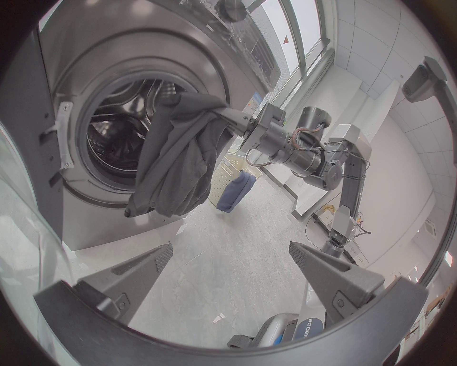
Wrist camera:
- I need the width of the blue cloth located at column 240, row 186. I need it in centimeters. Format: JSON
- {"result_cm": 12.7}
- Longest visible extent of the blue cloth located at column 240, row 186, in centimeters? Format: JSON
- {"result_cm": 31.4}
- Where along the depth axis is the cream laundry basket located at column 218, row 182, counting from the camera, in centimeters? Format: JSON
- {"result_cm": 86.9}
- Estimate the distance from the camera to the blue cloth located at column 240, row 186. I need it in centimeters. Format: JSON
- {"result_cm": 76.5}
